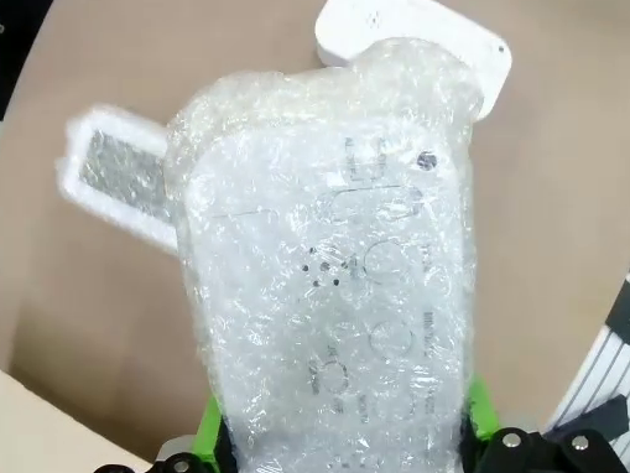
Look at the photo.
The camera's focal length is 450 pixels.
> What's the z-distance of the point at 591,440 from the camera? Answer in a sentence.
The depth is 8.7 centimetres.
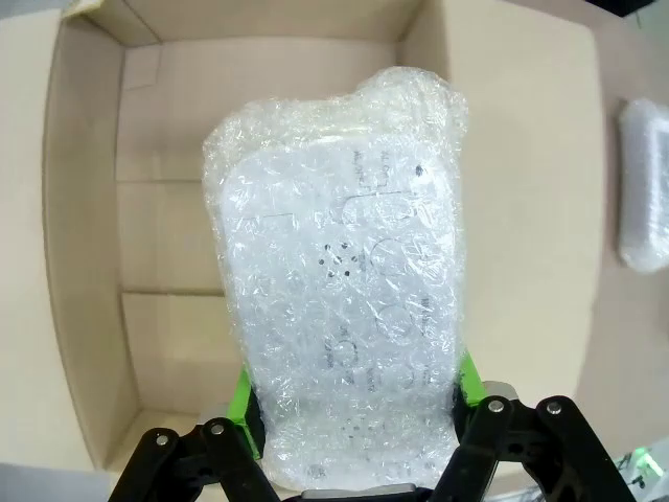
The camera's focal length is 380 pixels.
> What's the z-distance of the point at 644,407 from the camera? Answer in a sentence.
The depth is 38.2 centimetres.
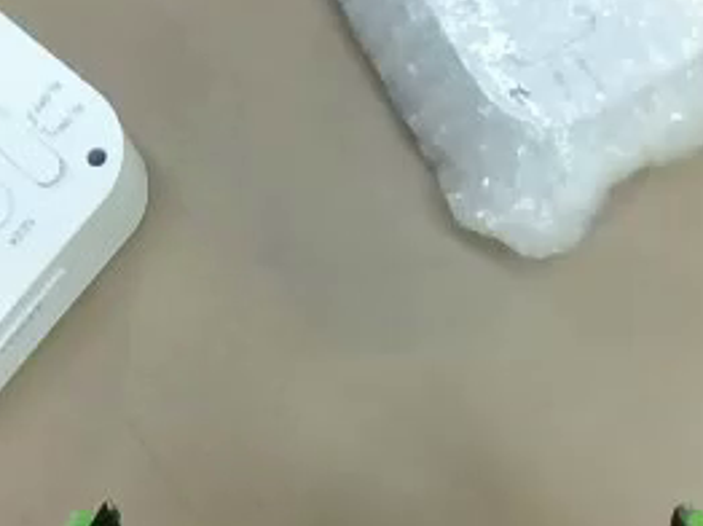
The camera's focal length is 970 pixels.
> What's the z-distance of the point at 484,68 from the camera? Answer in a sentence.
The depth is 21.9 centimetres.
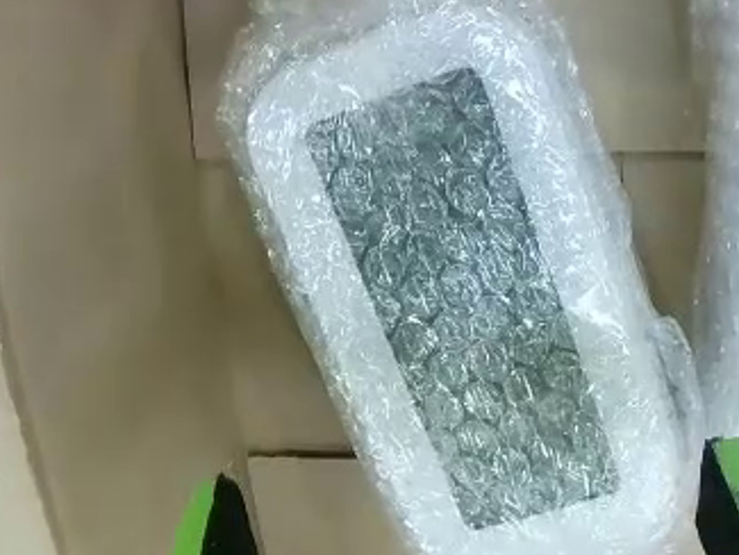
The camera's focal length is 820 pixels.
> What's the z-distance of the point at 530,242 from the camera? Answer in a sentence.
The depth is 17.3 centimetres.
